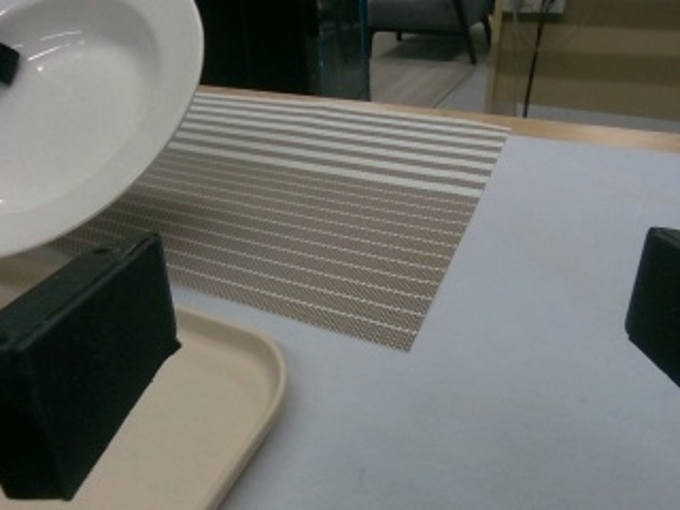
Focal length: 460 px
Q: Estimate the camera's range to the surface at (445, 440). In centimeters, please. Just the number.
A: 17.7
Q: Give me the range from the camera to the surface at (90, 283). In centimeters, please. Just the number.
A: 7.1
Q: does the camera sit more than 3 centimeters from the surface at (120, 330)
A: Yes
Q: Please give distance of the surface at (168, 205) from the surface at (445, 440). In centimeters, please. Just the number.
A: 26.0
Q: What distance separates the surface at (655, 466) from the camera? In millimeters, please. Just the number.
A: 160
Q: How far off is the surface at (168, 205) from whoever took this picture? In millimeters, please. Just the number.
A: 345
